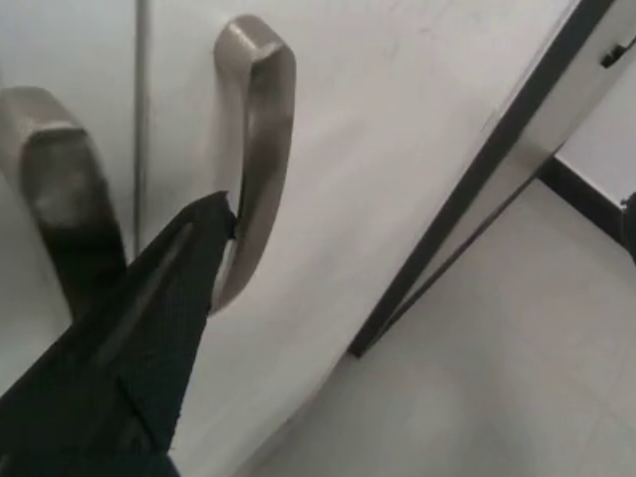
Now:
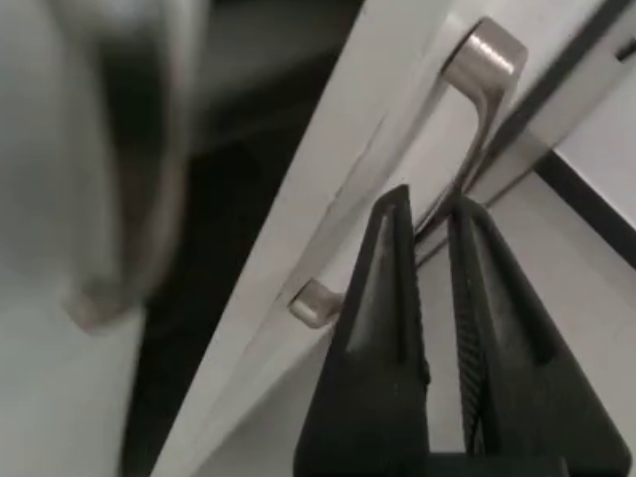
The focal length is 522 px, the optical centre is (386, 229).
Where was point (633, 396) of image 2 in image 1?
out of view
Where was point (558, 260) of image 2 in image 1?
[575, 269]
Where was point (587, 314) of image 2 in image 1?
[609, 322]
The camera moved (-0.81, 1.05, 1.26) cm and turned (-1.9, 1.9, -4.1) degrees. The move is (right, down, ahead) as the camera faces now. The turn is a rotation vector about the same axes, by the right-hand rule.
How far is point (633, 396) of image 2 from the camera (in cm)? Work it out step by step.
Same point in image 1: out of view, so can't triangulate
Depth ≈ 111.8 cm
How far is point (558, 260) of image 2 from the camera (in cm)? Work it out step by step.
Same point in image 1: (575, 269)
Lens distortion: small
With the camera's turn undone = (575, 269) rotated by (1.9, -1.9, 4.1) degrees = (553, 264)
Parallax in x = 553 - 558 = -5 px, too small to triangulate
Depth ≈ 127.3 cm
